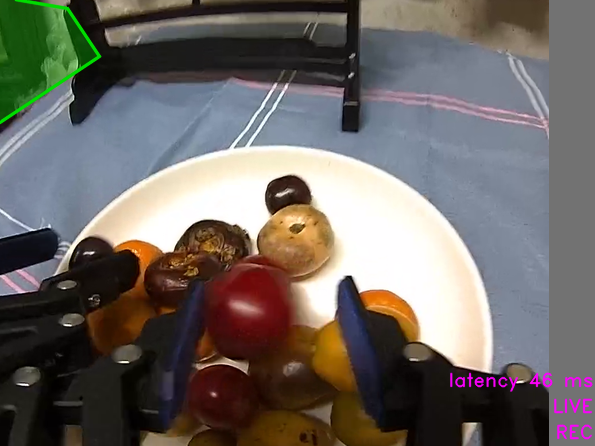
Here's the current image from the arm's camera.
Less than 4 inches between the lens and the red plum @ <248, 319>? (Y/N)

N

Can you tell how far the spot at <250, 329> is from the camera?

roughly 5.5 inches

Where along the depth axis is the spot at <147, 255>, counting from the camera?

roughly 7.6 inches

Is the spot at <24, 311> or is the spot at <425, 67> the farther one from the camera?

the spot at <425, 67>

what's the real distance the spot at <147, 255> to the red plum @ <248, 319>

roughly 3.3 inches

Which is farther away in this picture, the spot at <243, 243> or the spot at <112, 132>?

the spot at <112, 132>

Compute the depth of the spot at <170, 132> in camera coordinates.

roughly 13.1 inches

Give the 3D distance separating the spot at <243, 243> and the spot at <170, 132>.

roughly 7.0 inches

